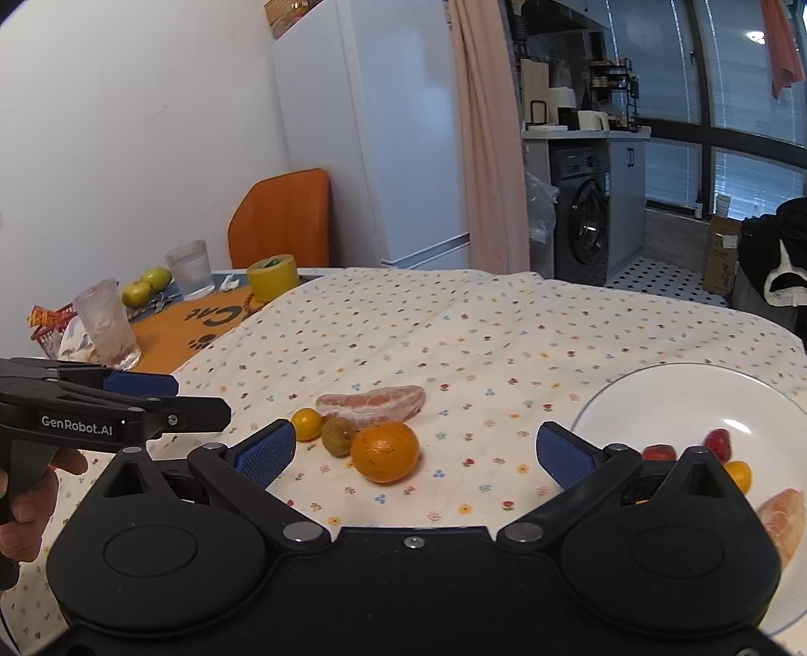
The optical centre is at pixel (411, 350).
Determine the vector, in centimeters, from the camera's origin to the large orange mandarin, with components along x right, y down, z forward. (-1.8, 7.3, 22.3)
